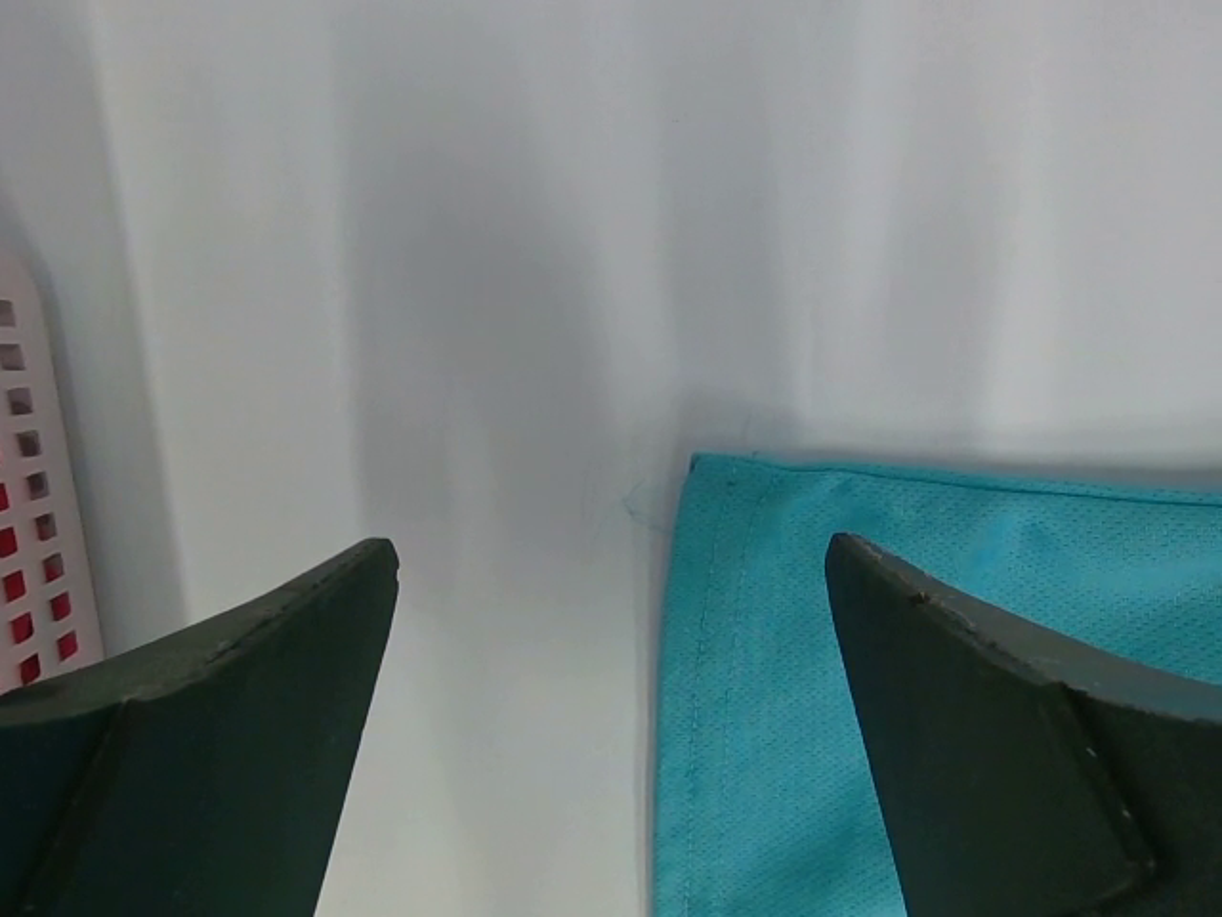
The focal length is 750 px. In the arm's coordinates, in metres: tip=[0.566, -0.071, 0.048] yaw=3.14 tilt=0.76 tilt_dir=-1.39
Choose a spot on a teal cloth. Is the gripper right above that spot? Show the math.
Teal cloth: at (766, 812)
Going straight down, the gripper lands at: (631, 521)
Error right in the image ≈ 0.033 m
Error up in the image ≈ -0.075 m
Image right, in the arm's axes = (cos(yaw), sin(yaw)) = (cos(3.14), sin(3.14)) = (-1.000, 0.002)
Image up, in the arm's axes = (-sin(yaw), cos(yaw)) = (-0.002, -1.000)
Move = error right × image right + error up × image up = 0.033 × (-1.000, 0.002) + (-0.075) × (-0.002, -1.000) = (-0.033, 0.075) m
New position = tip + move = (0.566, -0.071) + (-0.033, 0.075) = (0.533, 0.004) m
Distance to move = √((-0.033)² + 0.075²) = 0.082 m
Lined up (within 0.02 m)? 0.082 ≥ 0.02, so no
